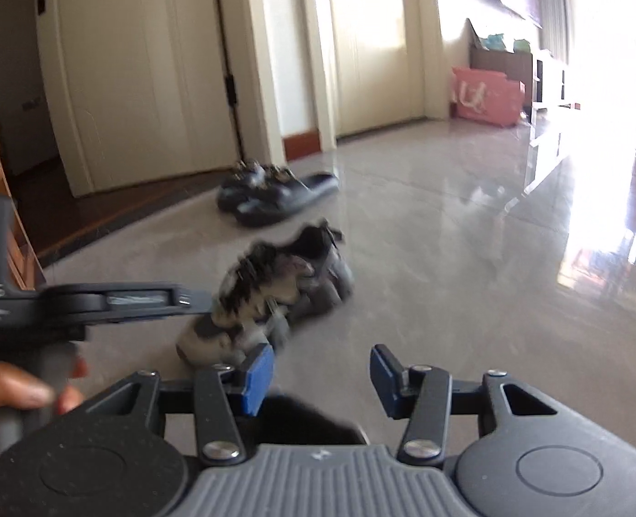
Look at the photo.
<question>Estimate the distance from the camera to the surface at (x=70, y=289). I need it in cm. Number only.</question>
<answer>14.1</answer>
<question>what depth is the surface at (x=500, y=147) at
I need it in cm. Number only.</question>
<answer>104.2</answer>
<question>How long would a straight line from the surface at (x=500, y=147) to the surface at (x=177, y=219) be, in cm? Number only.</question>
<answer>106.3</answer>
